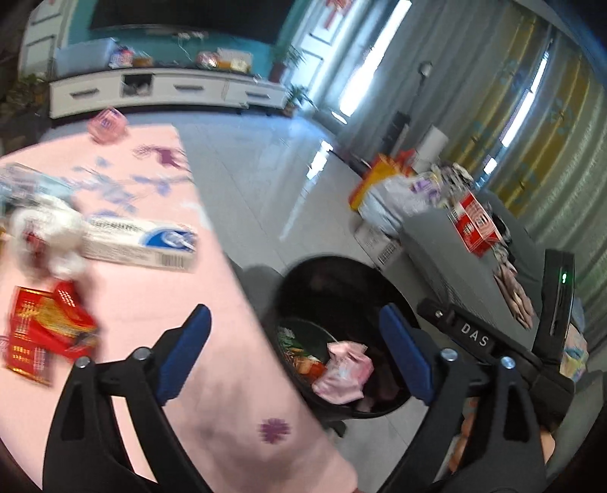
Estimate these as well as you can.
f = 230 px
**How far does the camera sit from the white-and-blue box @ column 140, row 247? Report lengths in millimetres. A rough figure will do.**
Roughly 203 mm from the viewpoint.

**Is the pink tablecloth @ column 228, row 379 nearer to the camera than pixel column 356, row 116, or the other way round?**
That would be the pink tablecloth @ column 228, row 379.

**Need the farther of pixel column 270, row 141 and pixel column 125, row 162 from the camera.**
Pixel column 270, row 141 is deeper.

**Give the 3D distance separating the pink tablecloth @ column 228, row 379 and the white-and-blue box @ column 140, row 247. Report lengths in millimetres. A rough figure will do.**
Straight line: 156 mm.

